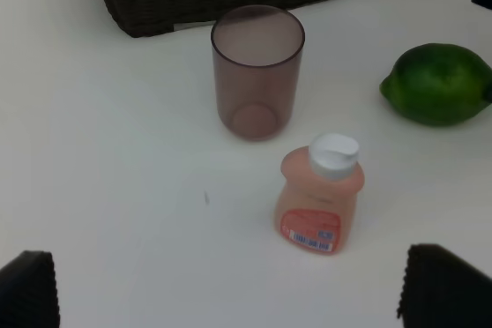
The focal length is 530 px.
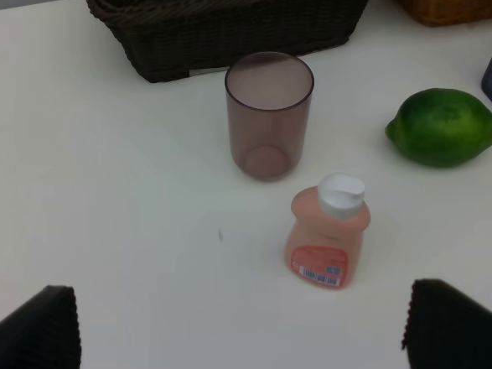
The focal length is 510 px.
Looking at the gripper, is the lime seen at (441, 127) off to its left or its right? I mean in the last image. right
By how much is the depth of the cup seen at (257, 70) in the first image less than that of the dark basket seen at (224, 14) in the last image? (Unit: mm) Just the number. 102
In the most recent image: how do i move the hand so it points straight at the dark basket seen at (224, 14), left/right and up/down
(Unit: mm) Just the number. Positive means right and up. -5, 27
